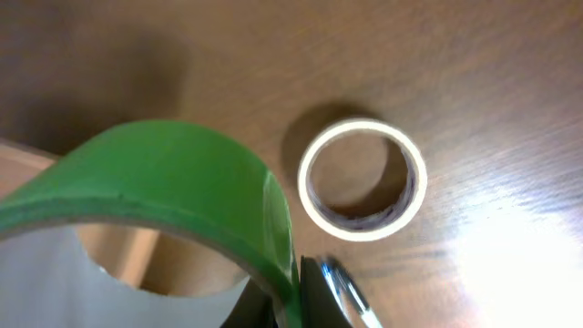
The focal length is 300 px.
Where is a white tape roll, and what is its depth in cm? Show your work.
Pixel: (369, 228)
Edges: (305, 152), (418, 208)
Apparent size = sqrt((418 - 305)**2 + (208 - 152)**2) = 126 px
Actual size ~ 9.1 cm
Depth = focal length * actual size / apparent size = 300 * 9.1 / 126 = 21.7 cm
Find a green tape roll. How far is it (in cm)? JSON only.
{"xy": [160, 174], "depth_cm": 6.8}
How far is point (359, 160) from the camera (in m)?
0.233
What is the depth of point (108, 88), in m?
0.245
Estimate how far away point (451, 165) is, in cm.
22.5
